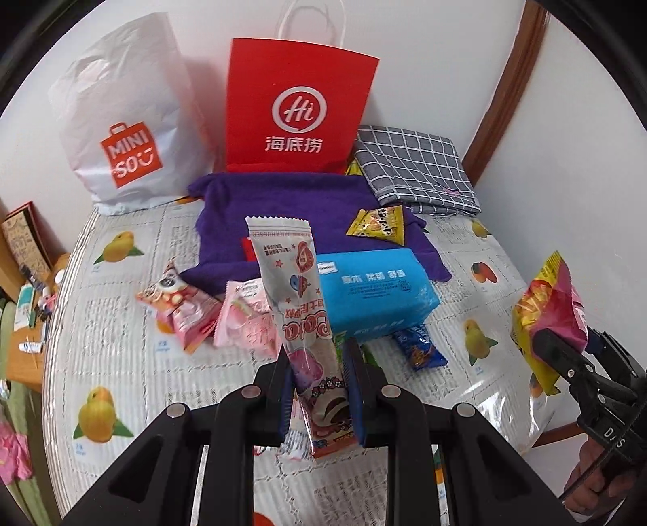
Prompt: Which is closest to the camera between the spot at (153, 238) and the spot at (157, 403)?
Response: the spot at (157, 403)

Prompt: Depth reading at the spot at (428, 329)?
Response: approx. 12 inches

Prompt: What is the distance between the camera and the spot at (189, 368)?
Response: approx. 9 inches

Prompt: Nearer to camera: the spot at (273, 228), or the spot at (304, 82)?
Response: the spot at (273, 228)

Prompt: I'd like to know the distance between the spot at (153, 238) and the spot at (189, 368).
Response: approx. 8 inches

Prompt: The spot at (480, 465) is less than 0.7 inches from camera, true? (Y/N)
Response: N

